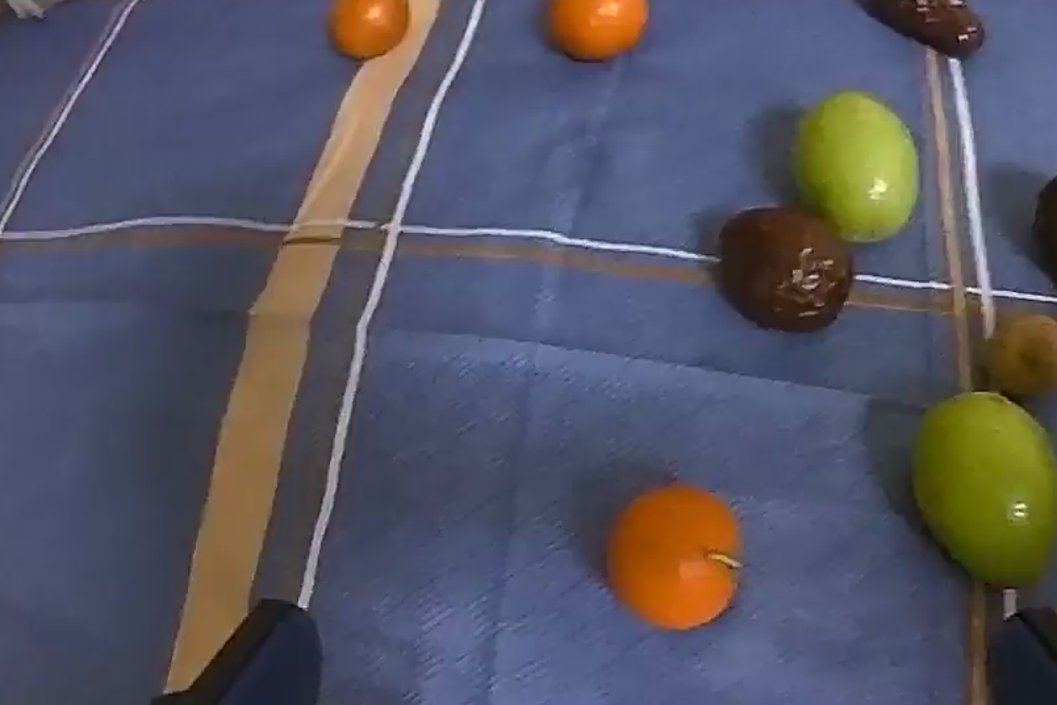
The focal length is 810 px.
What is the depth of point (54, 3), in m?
0.390
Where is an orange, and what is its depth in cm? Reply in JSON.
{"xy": [675, 538], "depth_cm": 18.7}
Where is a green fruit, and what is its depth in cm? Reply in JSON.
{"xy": [981, 455], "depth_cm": 18.9}
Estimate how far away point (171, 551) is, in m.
0.223
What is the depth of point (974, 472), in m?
0.188
